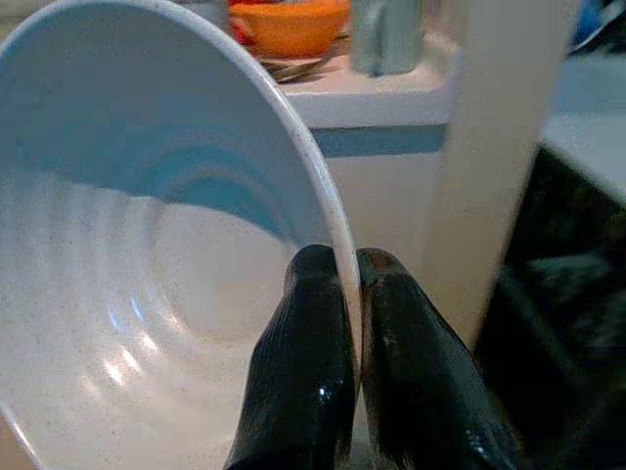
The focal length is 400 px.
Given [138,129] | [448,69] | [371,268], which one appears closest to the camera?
[371,268]

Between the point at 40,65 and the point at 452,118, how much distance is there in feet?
1.28

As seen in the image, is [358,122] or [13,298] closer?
[13,298]

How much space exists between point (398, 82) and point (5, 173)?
0.38m

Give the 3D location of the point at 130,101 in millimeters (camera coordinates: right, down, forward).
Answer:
(-59, -42, 128)

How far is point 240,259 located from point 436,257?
440 mm

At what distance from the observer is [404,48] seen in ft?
1.49

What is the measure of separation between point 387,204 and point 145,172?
0.37 m

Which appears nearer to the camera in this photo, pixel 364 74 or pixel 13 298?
pixel 13 298

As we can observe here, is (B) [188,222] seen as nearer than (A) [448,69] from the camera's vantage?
Yes

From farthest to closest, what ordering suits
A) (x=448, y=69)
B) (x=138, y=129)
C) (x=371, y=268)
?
(x=448, y=69)
(x=138, y=129)
(x=371, y=268)

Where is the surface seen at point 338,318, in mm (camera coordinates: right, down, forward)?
(4, 15, 66)

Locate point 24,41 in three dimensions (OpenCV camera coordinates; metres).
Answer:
(-0.075, -0.049, 0.102)

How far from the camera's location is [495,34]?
0.37 metres

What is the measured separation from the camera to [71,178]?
5.95 inches

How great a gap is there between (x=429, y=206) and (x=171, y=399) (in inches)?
15.72

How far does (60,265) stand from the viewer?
161 millimetres

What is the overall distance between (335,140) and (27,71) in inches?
13.66

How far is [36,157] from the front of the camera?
0.14 meters

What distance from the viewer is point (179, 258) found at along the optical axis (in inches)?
6.07

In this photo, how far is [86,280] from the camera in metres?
0.16

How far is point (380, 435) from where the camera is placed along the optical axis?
6.3 centimetres

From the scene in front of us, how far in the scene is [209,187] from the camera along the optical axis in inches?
5.54
